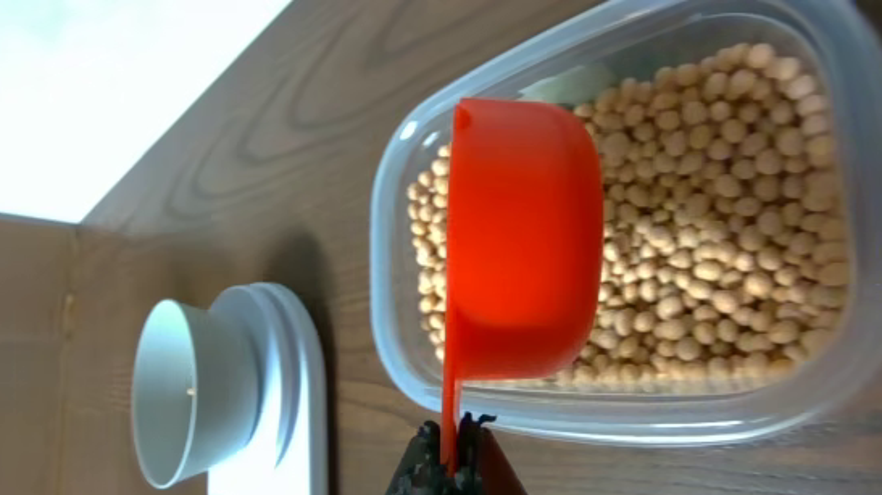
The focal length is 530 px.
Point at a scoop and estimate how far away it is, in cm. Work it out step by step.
Location: (524, 199)
Edges: (447, 285), (597, 290)
Apparent size = sqrt((597 - 447)**2 + (290 - 285)**2) = 150 px
True size ~ 2.9 cm
Depth = focal length * true size / apparent size = 530 * 2.9 / 150 = 10.2 cm
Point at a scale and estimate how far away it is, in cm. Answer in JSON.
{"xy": [270, 478], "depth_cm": 35.5}
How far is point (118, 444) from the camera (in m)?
0.690
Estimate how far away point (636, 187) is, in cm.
16.6
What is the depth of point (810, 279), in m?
0.136
